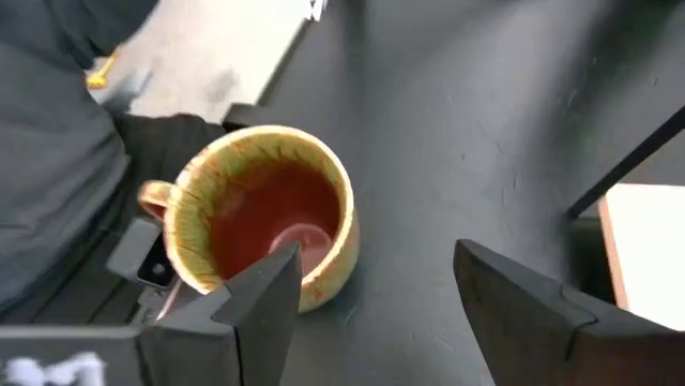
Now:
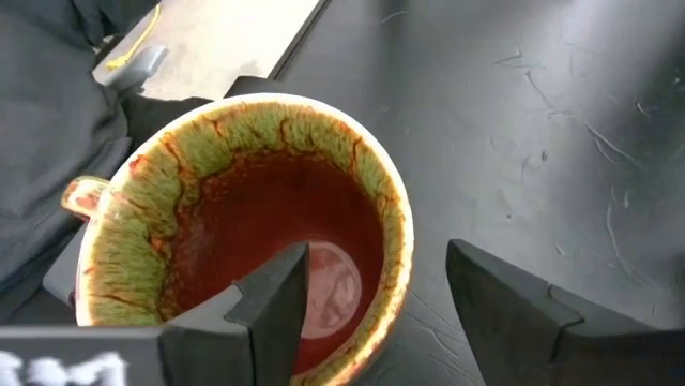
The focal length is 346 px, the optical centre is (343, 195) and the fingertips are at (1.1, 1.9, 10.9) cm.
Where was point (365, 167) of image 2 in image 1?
[328, 170]
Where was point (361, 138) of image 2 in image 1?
[325, 153]
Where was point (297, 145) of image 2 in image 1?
[287, 157]
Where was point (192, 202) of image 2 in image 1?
[222, 194]
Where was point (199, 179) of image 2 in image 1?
[227, 180]
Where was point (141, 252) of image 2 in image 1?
[196, 224]
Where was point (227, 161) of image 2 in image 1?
[244, 168]
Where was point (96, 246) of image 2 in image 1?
[176, 219]
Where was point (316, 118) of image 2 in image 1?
[299, 140]
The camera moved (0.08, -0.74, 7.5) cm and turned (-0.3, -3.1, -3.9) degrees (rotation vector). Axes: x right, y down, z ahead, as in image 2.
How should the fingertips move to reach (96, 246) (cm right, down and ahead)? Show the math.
Same point in image 1: (176, 219)
Lens distortion: small
Corrected for the turn = (176, 219) rotated by (0.3, 3.1, 3.9) degrees = (197, 206)
Disparity in x = 197 − 96 = 101 px
Pixels from centre = 197 − 343 = -146 px
Depth = (focal length × move right − pixels from centre × move ahead) ÷ disparity = (346 × 0.08 − (-146) × 7.5) ÷ 101 = (27.68 − (-1095)) ÷ 101 = 1122.68 ÷ 101 = 11.1 cm
Right of the camera = (x − centre x) × depth ÷ focal length = (96 − 343) × 11.1 ÷ 346 = -7.9 cm
Down from the camera = (y − centre y) × depth ÷ focal length = (246 − 195) × 11.1 ÷ 346 = 1.6 cm
From the fingertips = (right, down, depth) − fingertips = (-7.9, 1.6, 11.1) − (1.1, 1.9, 10.9) = (-9.0, -0.3, 0.2) cm
If I closed now, would that point be between the fingertips? no
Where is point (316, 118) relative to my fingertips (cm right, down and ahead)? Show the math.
Same point in image 1: (299, 140)
Lens distortion: small
Corrected for the turn = (299, 140) rotated by (0.3, 3.1, 3.9) degrees = (322, 136)
Disparity in y = 136 − 118 = 18 px
Pixels from centre = 136 − 195 = -59 px
Depth = (focal length × move down − pixels from centre × move ahead) ÷ disparity = (346 × (-0.74) − (-59) × 7.5) ÷ 18 = (-256.04 − (-442.5)) ÷ 18 = 186.46 ÷ 18 = 10.4 cm
Right of the camera = (x − centre x) × depth ÷ focal length = (316 − 343) × 10.4 ÷ 346 = -0.8 cm
Down from the camera = (y − centre y) × depth ÷ focal length = (118 − 195) × 10.4 ÷ 346 = -2.3 cm
From the fingertips = (right, down, depth) − fingertips = (-0.8, -2.3, 10.4) − (1.1, 1.9, 10.9) = (-1.9, -4.2, -0.5) cm
If I closed now, would that point be between the fingertips? no
